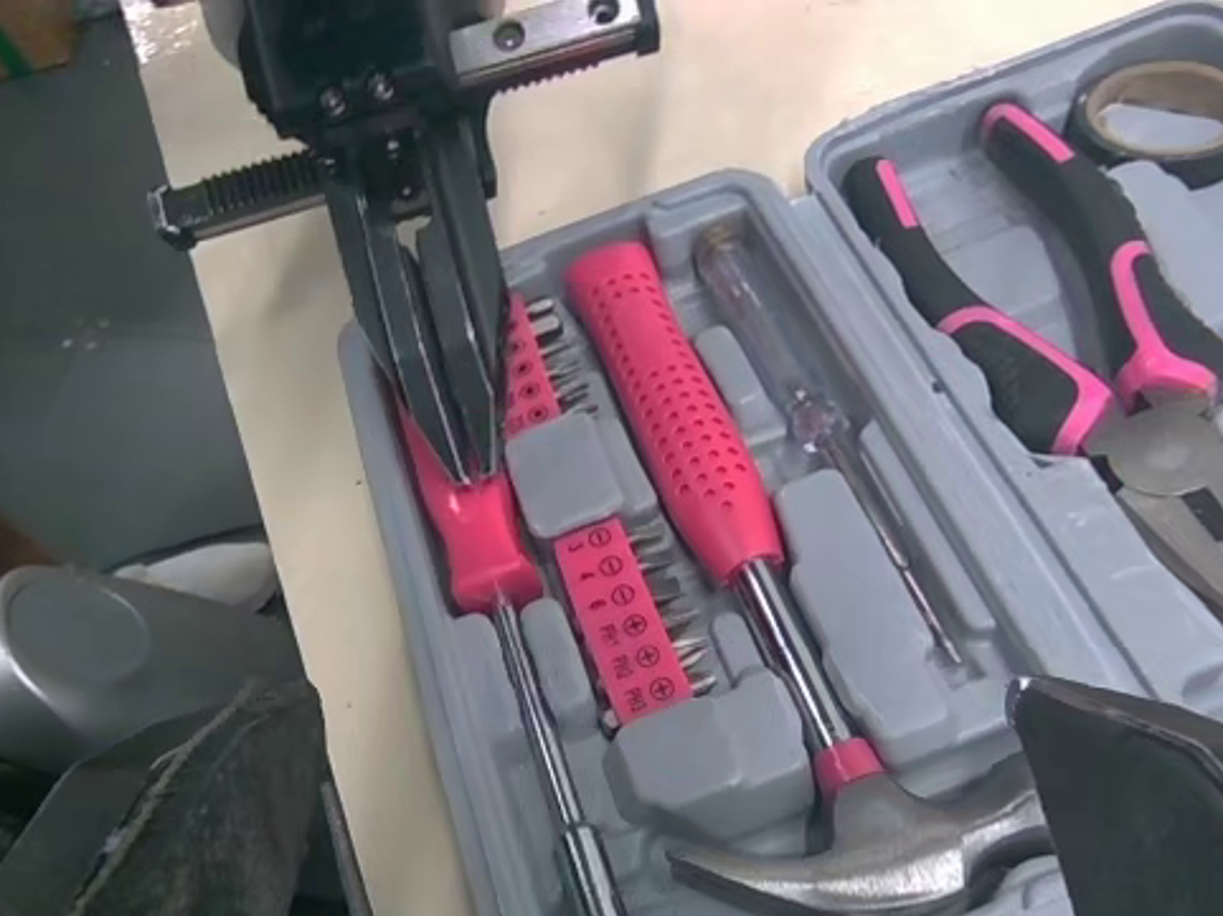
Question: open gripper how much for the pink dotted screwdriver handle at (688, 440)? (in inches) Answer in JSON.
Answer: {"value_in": 0.8}

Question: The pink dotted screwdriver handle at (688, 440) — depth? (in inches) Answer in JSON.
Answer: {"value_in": 8.9}

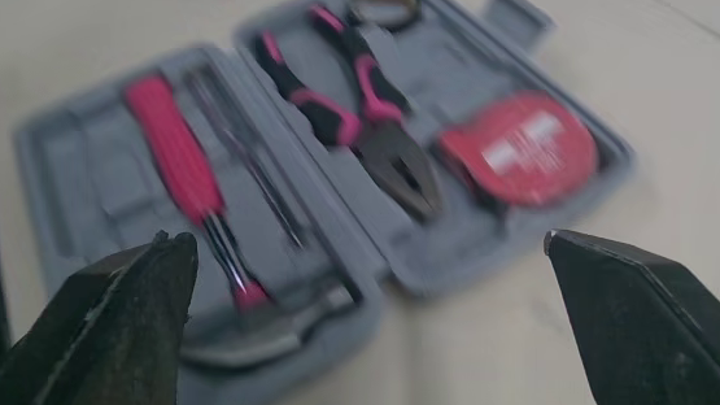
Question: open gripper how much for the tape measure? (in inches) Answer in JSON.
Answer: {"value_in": 2.4}

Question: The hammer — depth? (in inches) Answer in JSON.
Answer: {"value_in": 8.1}

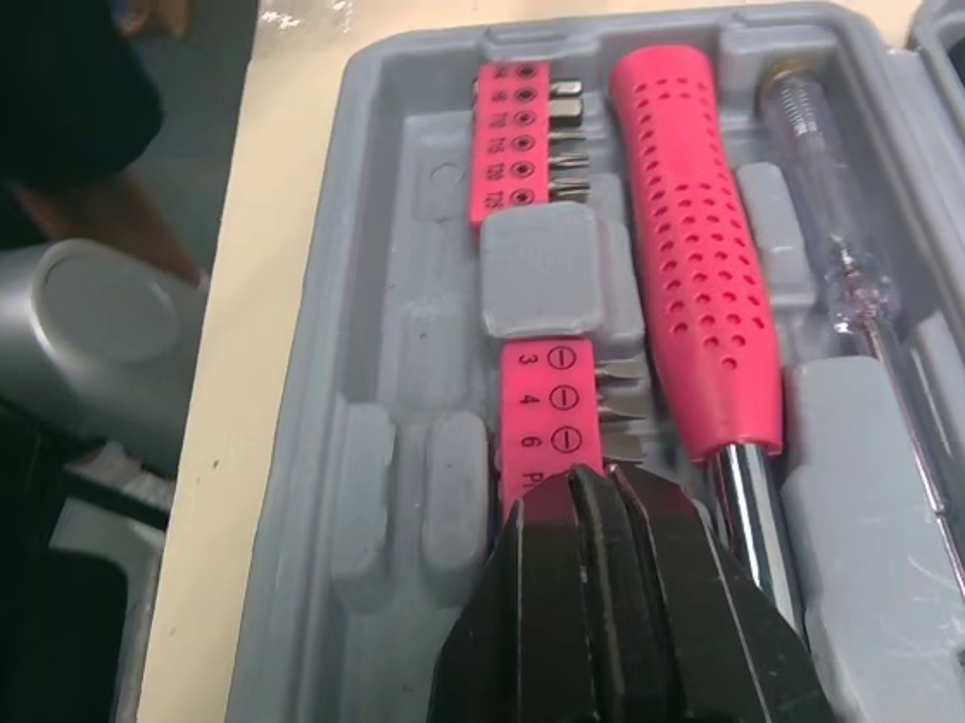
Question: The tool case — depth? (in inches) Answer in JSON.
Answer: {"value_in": 4.2}

